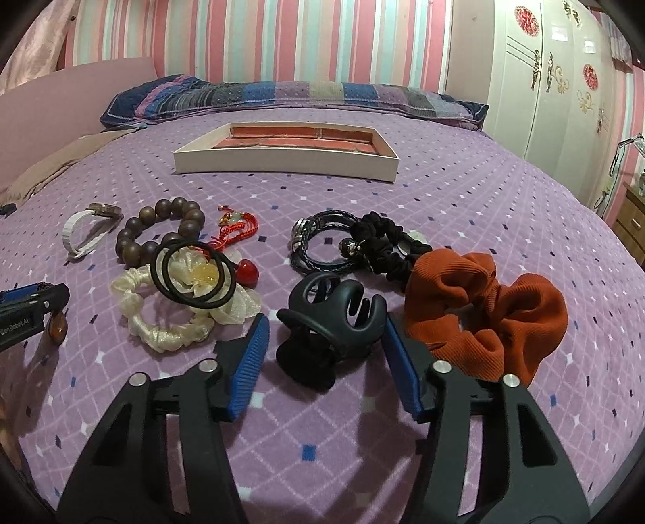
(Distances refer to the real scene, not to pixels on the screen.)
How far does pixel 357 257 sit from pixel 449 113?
1344mm

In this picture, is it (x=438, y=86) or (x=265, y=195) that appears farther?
(x=438, y=86)

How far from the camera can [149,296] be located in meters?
0.138

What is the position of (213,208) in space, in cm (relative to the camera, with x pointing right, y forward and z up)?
(-11.1, 23.5, 4.9)

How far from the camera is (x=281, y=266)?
0.173m

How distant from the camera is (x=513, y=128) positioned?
1.008 meters

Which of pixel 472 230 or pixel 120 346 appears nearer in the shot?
pixel 120 346

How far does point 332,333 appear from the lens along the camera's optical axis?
0.307ft

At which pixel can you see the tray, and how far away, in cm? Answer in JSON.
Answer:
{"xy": [286, 163], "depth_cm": 31.6}

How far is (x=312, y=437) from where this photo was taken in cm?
9.2

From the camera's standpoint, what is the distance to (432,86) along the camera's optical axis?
1403 mm

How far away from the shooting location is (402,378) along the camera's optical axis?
7.6 cm

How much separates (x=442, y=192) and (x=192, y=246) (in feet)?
1.023

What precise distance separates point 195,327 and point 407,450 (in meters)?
0.124

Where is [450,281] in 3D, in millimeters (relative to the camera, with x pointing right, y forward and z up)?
(63, 111, -12)

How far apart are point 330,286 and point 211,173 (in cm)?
28.9

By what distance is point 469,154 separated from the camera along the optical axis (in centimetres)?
53.8

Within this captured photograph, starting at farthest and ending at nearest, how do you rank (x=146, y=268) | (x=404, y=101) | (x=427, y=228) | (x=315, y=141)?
(x=404, y=101), (x=315, y=141), (x=427, y=228), (x=146, y=268)
